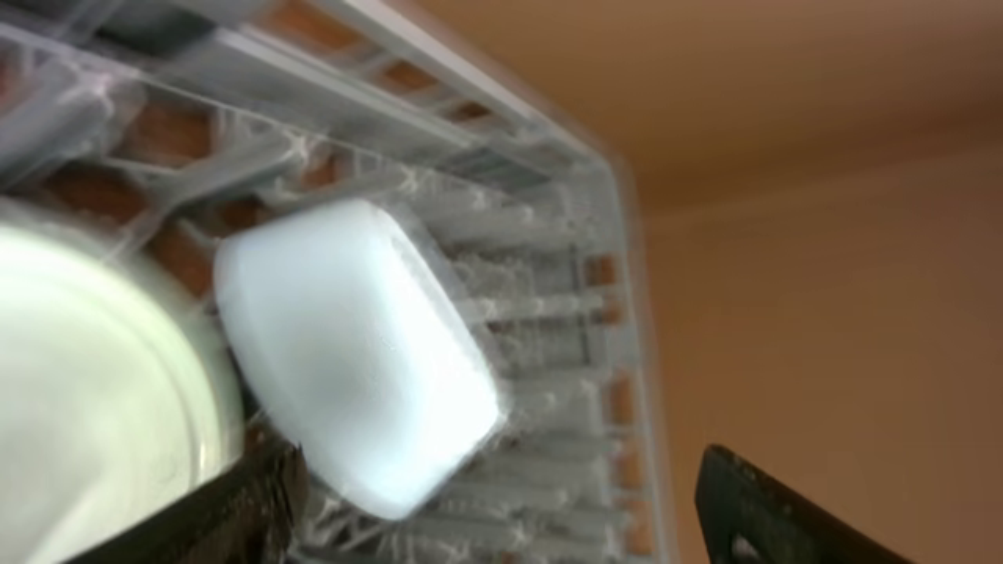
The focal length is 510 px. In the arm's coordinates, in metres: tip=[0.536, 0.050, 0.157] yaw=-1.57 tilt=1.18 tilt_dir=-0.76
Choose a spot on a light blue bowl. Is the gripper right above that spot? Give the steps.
Light blue bowl: at (362, 376)
Where the gripper would land: (277, 458)
Offset right in the image ≈ 0.017 m
Offset up in the image ≈ 0.021 m
Image right, in the arm's axes = (cos(yaw), sin(yaw)) = (cos(-1.57), sin(-1.57)) = (0.001, -1.000)
Image up, in the arm's axes = (-sin(yaw), cos(yaw)) = (1.000, 0.001)
Move = offset right × image right + offset up × image up = 0.017 × (0.001, -1.000) + 0.021 × (1.000, 0.001) = (0.021, -0.017) m
New position = tip + move = (0.536, 0.050) + (0.021, -0.017) = (0.557, 0.033) m
Length of the move = √(0.021² + (-0.017)²) = 0.027 m
Lined up (within 0.02 m)? 0.027 ≥ 0.02, so no
